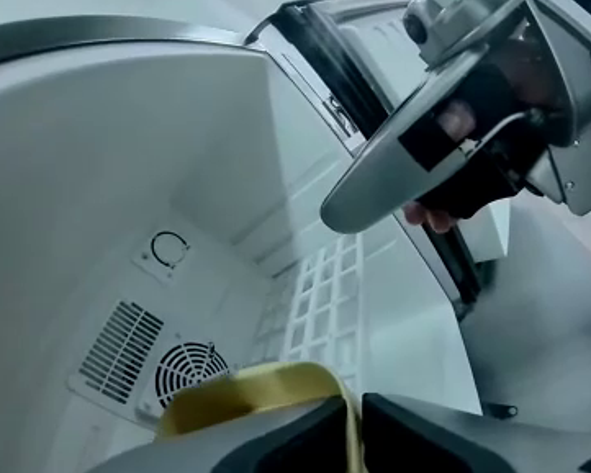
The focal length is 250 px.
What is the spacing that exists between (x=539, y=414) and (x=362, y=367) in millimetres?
289

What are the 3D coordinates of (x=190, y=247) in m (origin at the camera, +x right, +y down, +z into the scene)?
(-0.130, 0.012, 0.306)

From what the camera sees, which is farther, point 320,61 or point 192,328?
point 192,328

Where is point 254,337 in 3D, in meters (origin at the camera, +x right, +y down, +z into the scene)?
(-0.053, 0.122, 0.288)

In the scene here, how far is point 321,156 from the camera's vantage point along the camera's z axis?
25.2 cm

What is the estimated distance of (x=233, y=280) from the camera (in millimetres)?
323

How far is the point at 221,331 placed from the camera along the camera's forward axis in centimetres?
27.0

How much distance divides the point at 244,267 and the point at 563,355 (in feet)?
1.535

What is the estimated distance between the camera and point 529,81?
0.215 ft

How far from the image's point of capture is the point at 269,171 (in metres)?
0.270

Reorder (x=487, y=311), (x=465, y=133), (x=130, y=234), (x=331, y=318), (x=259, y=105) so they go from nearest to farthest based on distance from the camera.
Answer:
(x=465, y=133) < (x=331, y=318) < (x=259, y=105) < (x=130, y=234) < (x=487, y=311)

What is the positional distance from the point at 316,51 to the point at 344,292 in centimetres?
22.6

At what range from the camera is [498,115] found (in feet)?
0.261

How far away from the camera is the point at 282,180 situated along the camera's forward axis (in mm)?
273

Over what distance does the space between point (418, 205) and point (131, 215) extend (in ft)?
0.955

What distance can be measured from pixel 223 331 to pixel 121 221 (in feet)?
0.546

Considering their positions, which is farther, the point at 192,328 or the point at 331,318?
the point at 192,328

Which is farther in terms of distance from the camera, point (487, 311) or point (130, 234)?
point (487, 311)

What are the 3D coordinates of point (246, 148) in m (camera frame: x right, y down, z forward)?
(-0.052, -0.092, 0.259)

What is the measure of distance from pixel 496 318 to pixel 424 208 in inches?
12.96

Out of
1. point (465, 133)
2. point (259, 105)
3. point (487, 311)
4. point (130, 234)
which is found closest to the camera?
point (465, 133)

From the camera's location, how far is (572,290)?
0.227 meters

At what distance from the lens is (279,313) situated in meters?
0.285
